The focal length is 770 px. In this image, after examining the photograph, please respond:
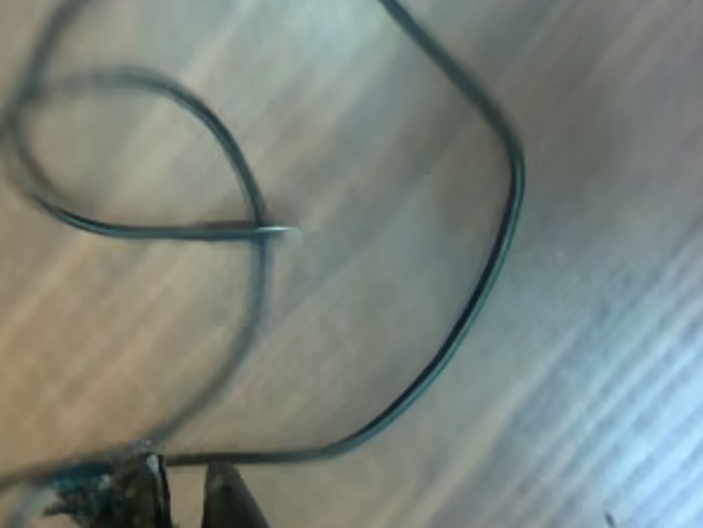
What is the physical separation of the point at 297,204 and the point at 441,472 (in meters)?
0.12

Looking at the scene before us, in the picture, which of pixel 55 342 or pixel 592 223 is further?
pixel 55 342

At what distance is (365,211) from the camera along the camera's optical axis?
284 mm

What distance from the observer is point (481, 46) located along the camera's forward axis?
0.876ft

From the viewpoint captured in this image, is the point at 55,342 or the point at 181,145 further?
the point at 55,342

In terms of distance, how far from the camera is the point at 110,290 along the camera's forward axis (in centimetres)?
29.6

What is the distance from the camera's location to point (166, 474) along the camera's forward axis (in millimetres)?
317

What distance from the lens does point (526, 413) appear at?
11.90 inches

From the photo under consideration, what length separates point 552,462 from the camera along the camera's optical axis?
307 millimetres

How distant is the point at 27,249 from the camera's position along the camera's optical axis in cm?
29.3

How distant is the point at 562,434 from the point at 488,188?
0.10m

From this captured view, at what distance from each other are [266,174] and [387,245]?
51 millimetres

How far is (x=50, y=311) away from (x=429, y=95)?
0.17 meters

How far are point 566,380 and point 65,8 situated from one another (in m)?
0.23

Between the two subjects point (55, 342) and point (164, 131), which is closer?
point (164, 131)

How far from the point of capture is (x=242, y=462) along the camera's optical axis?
314 millimetres

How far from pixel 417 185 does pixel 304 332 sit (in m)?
0.07

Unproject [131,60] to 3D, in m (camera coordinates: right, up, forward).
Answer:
(-0.081, 0.075, 0.271)

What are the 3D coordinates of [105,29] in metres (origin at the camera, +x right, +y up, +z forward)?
(-0.090, 0.087, 0.268)

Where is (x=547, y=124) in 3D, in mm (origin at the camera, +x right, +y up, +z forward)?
(64, 48, 273)

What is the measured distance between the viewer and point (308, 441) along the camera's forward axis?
12.20 inches
